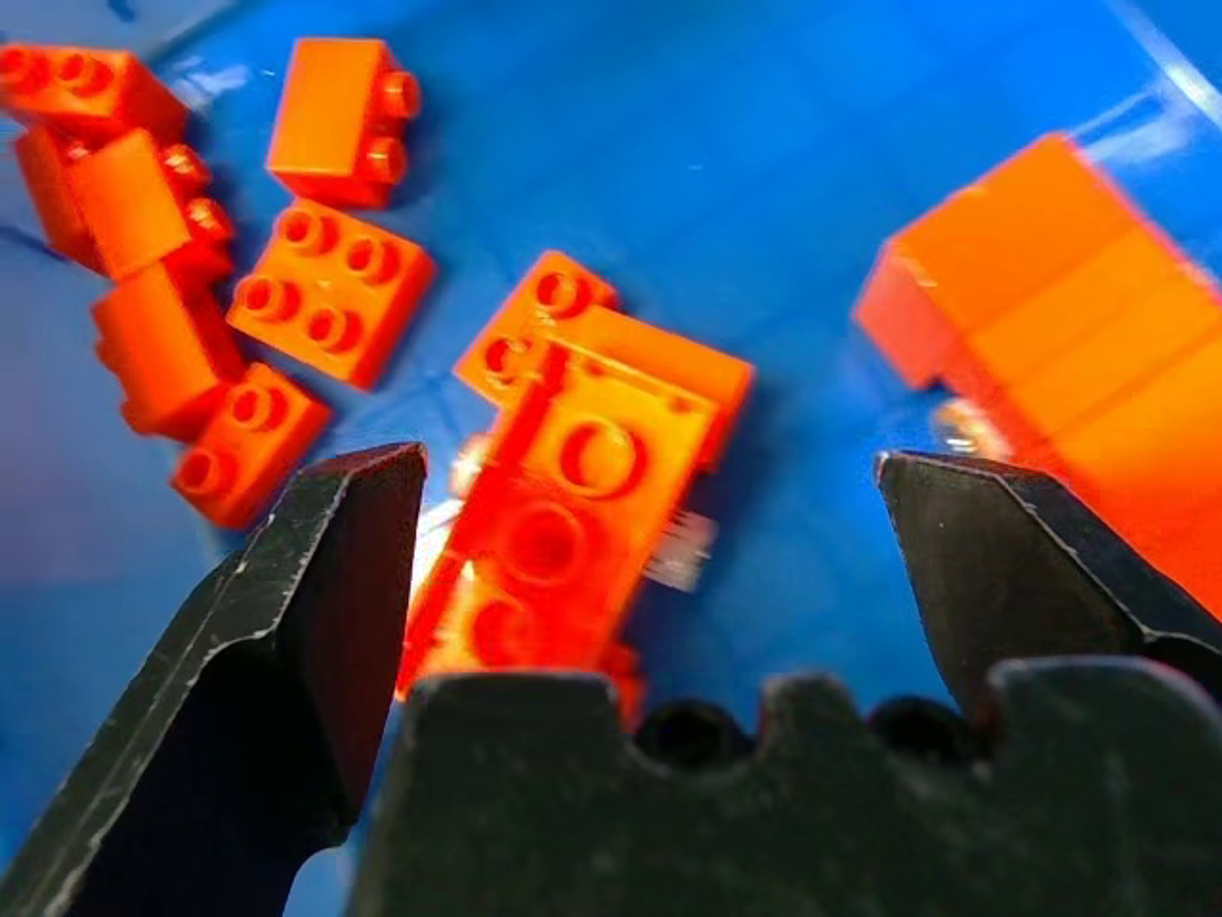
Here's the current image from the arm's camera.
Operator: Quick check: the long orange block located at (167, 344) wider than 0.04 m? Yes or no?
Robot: no
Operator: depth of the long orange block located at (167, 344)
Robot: About 0.146 m from the camera.
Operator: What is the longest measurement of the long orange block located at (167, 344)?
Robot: around 0.034 m
